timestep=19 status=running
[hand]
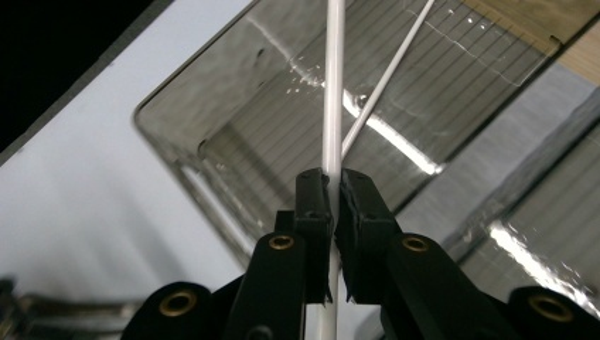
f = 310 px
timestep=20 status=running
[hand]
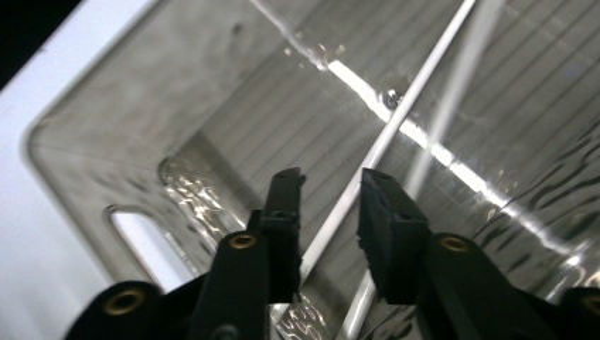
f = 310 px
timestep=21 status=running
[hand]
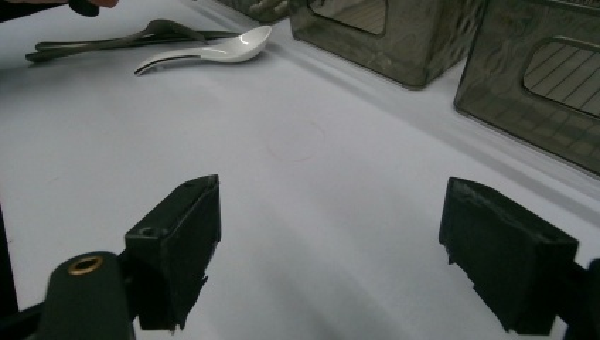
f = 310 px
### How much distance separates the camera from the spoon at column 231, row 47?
0.291 m

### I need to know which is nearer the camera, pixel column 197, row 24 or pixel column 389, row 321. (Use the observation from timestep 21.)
Pixel column 389, row 321

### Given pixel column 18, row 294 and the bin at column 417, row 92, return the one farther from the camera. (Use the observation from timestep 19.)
Pixel column 18, row 294

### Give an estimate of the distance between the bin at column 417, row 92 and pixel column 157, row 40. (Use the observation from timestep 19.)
0.255 m

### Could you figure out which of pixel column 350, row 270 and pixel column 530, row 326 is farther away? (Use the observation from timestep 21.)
Pixel column 350, row 270

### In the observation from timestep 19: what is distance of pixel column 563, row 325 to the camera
0.050 m

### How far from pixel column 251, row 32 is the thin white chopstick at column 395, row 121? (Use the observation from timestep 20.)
0.090 m

